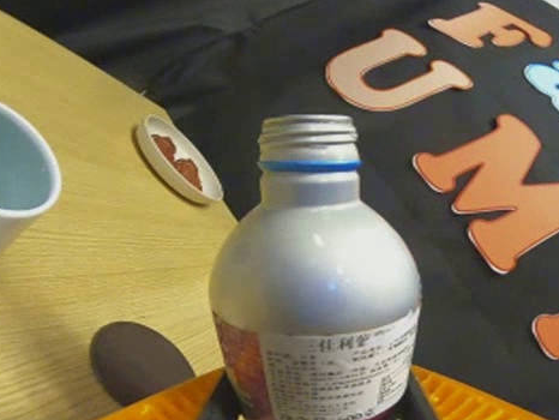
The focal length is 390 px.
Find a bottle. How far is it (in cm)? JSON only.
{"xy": [316, 304], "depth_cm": 9.6}
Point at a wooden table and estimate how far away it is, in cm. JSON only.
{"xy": [11, 353], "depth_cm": 15.8}
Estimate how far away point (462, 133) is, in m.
0.844
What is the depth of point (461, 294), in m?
0.807
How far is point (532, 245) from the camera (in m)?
0.775
